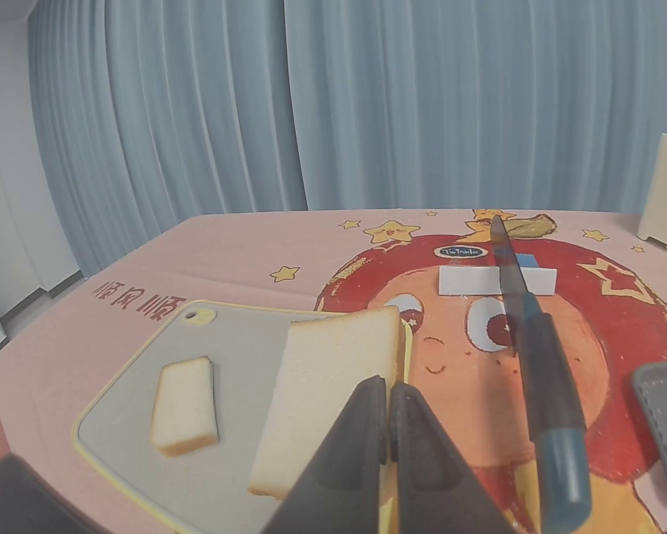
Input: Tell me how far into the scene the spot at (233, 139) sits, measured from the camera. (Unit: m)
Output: ~1.086 metres.
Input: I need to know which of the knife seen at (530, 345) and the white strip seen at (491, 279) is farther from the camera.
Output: The white strip.
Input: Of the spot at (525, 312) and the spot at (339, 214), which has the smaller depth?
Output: The spot at (525, 312).
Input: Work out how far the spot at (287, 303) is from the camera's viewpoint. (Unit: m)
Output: ~0.289 metres.
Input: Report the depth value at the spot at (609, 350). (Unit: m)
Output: ~0.140 metres.
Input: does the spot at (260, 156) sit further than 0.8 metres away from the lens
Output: Yep.
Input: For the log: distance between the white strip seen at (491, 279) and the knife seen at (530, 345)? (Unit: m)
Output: ~0.130 metres.
